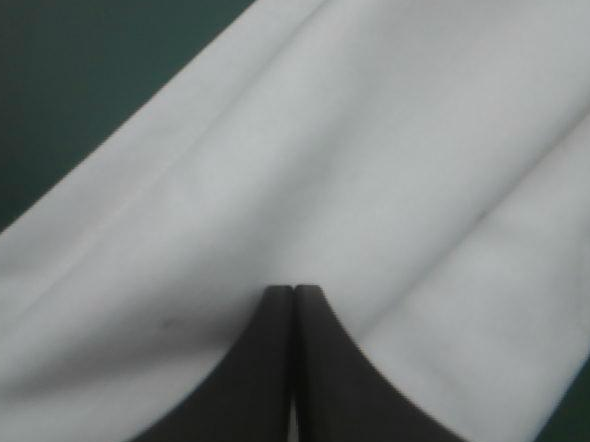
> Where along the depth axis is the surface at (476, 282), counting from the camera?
It's roughly 13.7 centimeters from the lens.
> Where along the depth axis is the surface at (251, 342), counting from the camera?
It's roughly 9.0 centimeters from the lens.
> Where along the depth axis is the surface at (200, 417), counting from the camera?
It's roughly 6.8 centimeters from the lens.
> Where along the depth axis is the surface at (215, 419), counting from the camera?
It's roughly 6.8 centimeters from the lens.
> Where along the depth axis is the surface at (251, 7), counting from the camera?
It's roughly 12.6 centimeters from the lens.
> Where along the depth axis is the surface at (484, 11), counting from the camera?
It's roughly 13.9 centimeters from the lens.
